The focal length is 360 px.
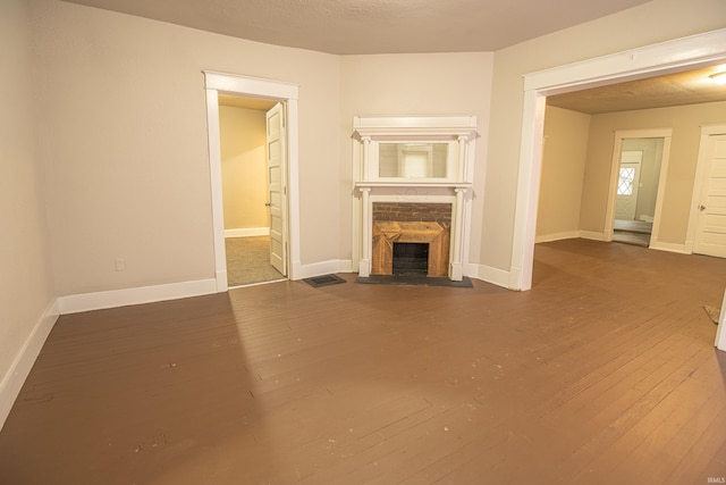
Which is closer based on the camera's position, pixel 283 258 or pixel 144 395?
pixel 144 395

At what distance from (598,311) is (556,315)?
0.47m

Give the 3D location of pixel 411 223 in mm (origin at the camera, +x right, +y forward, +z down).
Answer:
(613, 4570, -245)

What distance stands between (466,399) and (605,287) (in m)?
3.25

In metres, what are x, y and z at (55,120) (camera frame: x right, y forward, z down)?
(-2.66, 3.10, -1.05)

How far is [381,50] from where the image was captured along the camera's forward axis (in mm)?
4238

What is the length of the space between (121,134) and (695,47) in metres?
4.84

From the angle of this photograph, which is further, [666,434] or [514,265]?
[514,265]

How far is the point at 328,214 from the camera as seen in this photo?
471cm

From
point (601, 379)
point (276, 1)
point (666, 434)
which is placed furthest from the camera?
point (276, 1)

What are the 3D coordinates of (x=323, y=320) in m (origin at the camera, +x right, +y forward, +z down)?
(-0.36, 3.27, 0.71)

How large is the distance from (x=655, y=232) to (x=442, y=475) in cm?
765

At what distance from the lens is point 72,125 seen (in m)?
3.17

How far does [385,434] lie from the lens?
1.81 metres

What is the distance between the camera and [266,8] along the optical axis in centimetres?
315

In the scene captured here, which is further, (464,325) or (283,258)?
(283,258)

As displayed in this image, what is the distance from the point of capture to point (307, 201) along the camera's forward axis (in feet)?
14.9

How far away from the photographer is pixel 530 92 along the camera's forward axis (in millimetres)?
3918

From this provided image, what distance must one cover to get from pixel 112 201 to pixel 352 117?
2787mm

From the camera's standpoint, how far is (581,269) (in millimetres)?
5242

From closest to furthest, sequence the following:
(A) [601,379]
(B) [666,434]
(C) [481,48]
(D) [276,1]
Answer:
(B) [666,434] → (A) [601,379] → (D) [276,1] → (C) [481,48]

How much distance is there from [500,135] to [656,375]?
2882 mm

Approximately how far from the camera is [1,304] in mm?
1999
